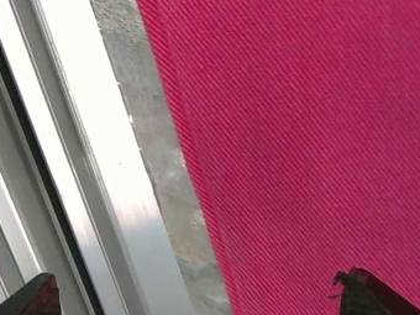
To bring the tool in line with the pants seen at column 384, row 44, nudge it right.
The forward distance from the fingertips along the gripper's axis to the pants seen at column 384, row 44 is 6.5 centimeters.
